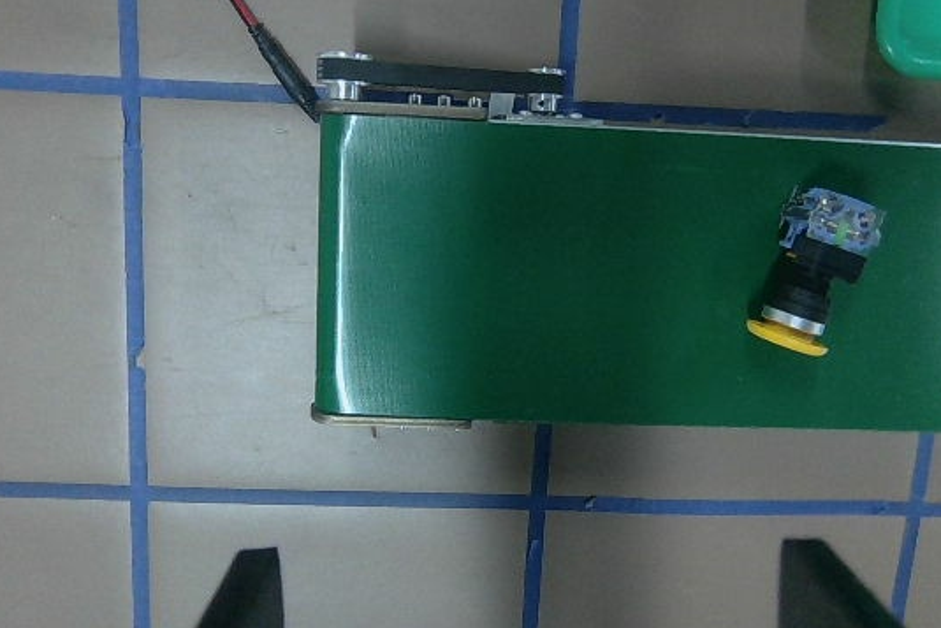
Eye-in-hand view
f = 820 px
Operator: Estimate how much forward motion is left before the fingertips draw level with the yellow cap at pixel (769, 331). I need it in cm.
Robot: Approximately 24.0 cm
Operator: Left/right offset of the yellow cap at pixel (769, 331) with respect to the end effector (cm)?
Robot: 13.6 cm right
